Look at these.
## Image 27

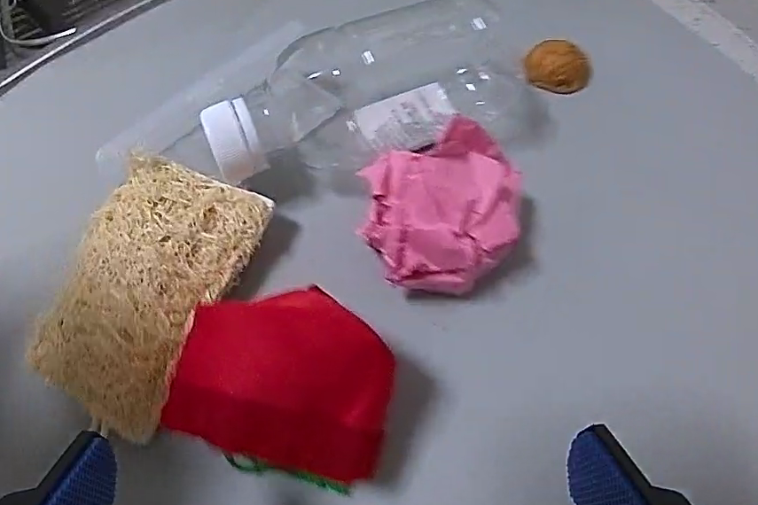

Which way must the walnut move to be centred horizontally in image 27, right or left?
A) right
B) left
B)
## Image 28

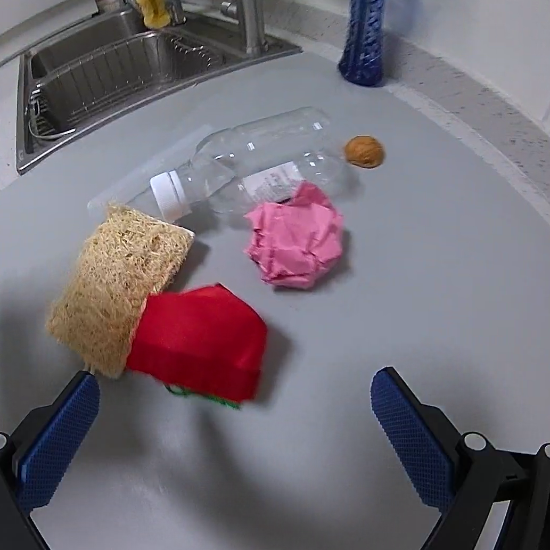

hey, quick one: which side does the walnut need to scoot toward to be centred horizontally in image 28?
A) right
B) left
B)
